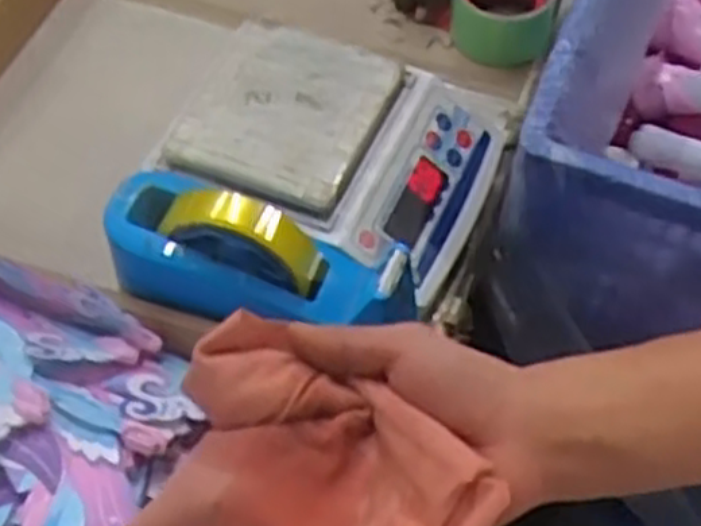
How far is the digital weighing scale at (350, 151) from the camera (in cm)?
69.8
